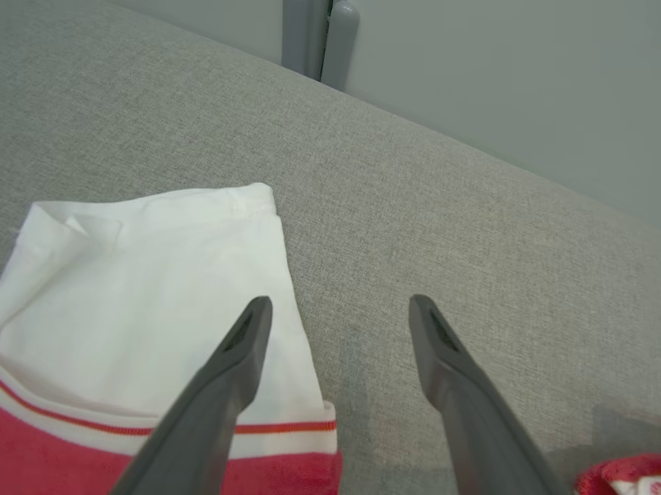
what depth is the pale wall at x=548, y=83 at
approx. 18.4in

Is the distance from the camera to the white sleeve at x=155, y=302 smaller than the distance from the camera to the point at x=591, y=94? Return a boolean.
true

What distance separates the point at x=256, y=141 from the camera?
approx. 9.1in

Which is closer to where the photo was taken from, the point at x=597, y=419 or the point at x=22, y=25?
the point at x=597, y=419

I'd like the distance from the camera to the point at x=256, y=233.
approx. 7.3in

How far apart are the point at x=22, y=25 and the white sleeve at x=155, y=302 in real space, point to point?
approx. 10.7in

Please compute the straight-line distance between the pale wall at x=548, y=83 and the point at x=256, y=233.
approx. 19.1in

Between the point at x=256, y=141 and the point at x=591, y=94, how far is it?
approx. 18.7in

